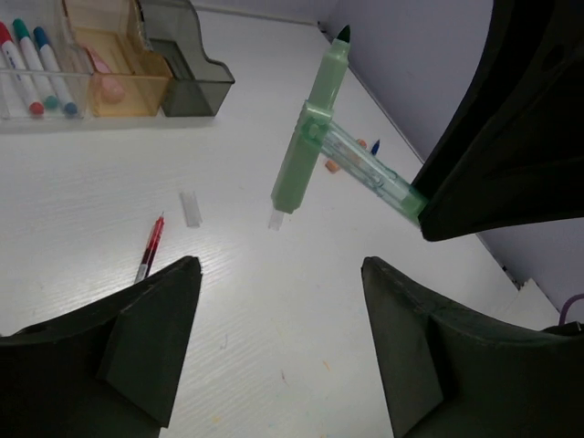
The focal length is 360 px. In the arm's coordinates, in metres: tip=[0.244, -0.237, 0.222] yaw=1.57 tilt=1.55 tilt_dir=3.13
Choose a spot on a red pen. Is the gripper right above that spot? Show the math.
Red pen: at (144, 266)
Going straight down, the gripper lands at: (168, 380)
Offset right in the picture ≈ -0.043 m
Offset up in the picture ≈ 0.092 m
Picture right, in the arm's axes = (cos(yaw), sin(yaw)) = (cos(1.57), sin(1.57)) = (0.001, 1.000)
Picture up, in the arm's axes = (-sin(yaw), cos(yaw)) = (-1.000, 0.001)
Move = offset right × picture right + offset up × picture up = -0.043 × (0.001, 1.000) + 0.092 × (-1.000, 0.001) = (-0.092, -0.043) m
Goal = tip + move = (0.244, -0.237) + (-0.092, -0.043) = (0.152, -0.280) m
Length of the move = √((-0.092)² + (-0.043)²) = 0.102 m
Lined up (within 0.02 m)? 0.102 ≥ 0.02, so no
